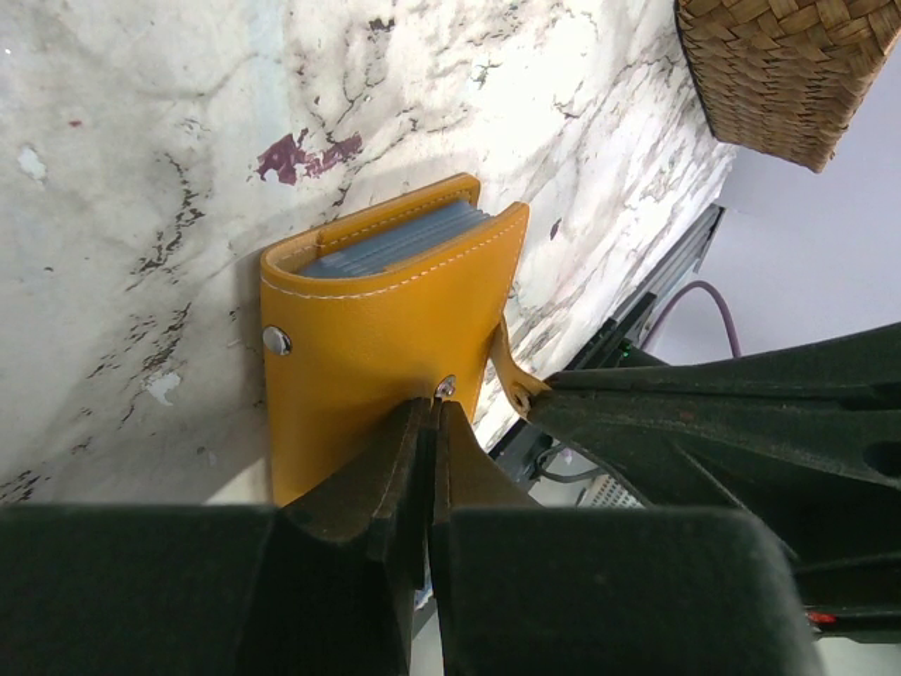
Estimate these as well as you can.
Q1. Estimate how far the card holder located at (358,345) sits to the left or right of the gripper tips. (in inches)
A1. left: 0.5

